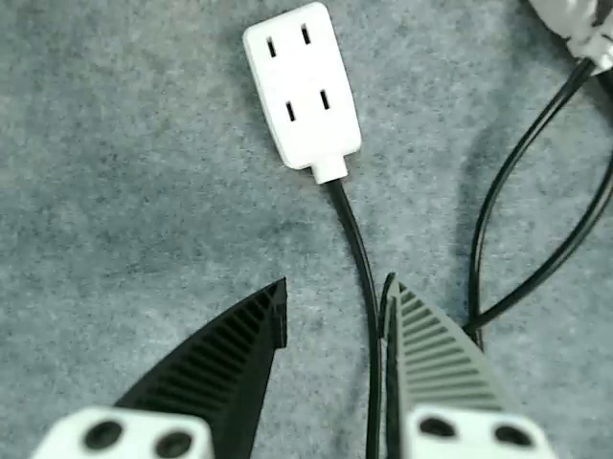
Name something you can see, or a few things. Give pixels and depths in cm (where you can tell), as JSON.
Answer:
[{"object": "white outlet socket", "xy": [302, 86], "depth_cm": 14.1}, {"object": "thin black cord", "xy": [356, 240]}, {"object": "desk", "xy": [116, 191], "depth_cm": 17.4}]

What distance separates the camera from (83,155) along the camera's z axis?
0.175 meters

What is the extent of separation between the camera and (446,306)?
0.158 metres

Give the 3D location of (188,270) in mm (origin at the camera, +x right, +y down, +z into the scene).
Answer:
(-47, 16, 172)

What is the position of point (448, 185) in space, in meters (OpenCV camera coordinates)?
(0.051, -0.016, 0.155)

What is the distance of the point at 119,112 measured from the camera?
0.171 meters

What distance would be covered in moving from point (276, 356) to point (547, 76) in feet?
0.459

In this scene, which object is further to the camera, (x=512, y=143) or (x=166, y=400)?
(x=512, y=143)

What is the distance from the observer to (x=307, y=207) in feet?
0.534

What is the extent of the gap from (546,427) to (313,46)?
0.156 meters

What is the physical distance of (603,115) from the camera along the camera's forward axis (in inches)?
5.74

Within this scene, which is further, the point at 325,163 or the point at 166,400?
the point at 325,163

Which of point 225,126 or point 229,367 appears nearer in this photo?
point 229,367

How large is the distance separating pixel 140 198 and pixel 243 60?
2.65 inches

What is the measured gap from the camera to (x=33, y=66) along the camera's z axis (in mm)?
176

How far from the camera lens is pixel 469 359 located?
9.2 cm

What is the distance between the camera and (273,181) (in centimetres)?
16.4
